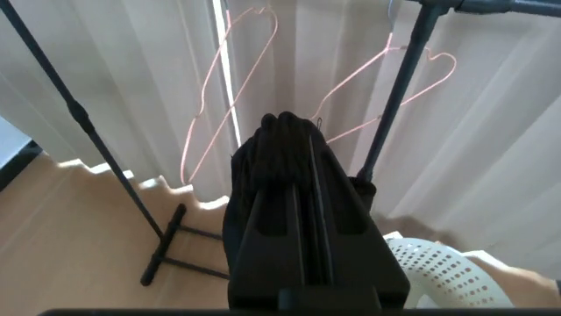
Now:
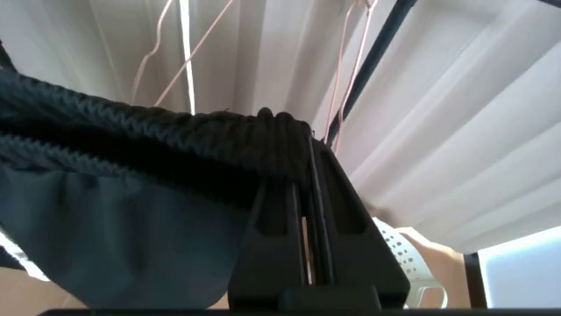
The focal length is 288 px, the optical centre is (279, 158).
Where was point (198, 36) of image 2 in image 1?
[238, 85]
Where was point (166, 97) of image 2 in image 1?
[216, 142]
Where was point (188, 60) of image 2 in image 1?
[232, 106]
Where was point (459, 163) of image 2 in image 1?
[523, 178]
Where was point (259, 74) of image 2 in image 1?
[297, 111]
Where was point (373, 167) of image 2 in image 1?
[425, 189]
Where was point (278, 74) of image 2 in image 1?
[315, 109]
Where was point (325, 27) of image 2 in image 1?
[354, 61]
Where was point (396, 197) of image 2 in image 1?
[456, 218]
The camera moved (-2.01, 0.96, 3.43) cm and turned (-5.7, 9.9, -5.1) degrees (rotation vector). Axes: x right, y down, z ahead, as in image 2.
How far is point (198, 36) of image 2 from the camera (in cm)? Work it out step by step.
Match in image 1: (238, 85)
Lens distortion: small
Corrected for the turn = (238, 85) rotated by (5.7, -9.9, 5.1) degrees = (192, 44)
Parallax in y = 44 - 36 = 8 px, too small to triangulate
Depth: about 73.7 cm
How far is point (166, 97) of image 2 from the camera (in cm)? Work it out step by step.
Match in image 1: (216, 142)
Lens distortion: small
Corrected for the turn = (216, 142) rotated by (5.7, -9.9, 5.1) degrees = (163, 103)
Parallax in y = 103 - 97 = 6 px, too small to triangulate
Depth: about 96.8 cm
